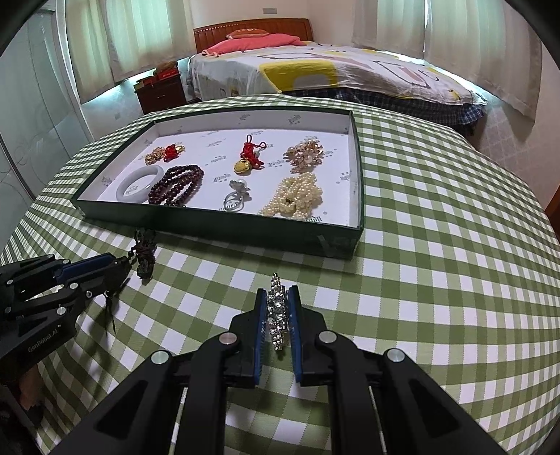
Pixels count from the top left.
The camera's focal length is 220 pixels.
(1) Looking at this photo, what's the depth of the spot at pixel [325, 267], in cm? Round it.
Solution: 15
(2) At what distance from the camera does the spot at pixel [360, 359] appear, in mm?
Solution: 60
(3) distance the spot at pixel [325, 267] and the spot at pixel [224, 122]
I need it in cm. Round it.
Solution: 27
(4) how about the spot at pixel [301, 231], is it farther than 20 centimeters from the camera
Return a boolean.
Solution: False
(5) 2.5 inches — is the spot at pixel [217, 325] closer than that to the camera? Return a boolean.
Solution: False
